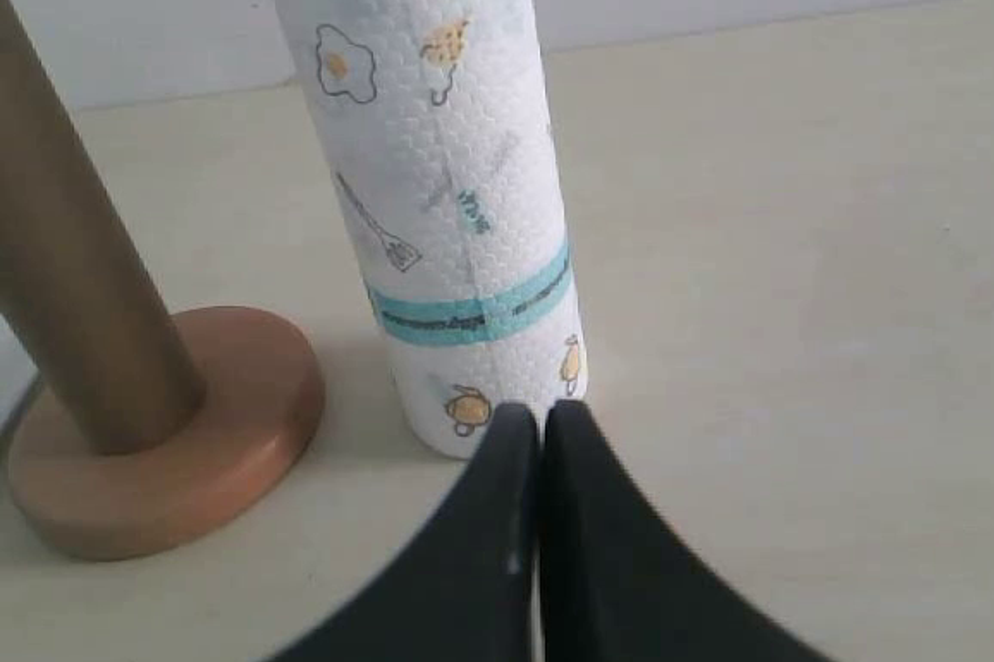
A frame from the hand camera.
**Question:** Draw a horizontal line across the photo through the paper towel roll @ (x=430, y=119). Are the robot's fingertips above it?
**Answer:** no

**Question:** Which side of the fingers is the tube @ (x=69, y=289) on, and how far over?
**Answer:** left 171 millimetres

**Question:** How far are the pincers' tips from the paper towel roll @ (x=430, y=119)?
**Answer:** 162 millimetres

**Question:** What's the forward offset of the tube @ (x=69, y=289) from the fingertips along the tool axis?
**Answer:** 185 millimetres

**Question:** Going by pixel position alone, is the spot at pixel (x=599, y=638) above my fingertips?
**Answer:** no

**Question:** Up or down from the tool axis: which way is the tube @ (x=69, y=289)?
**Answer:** down

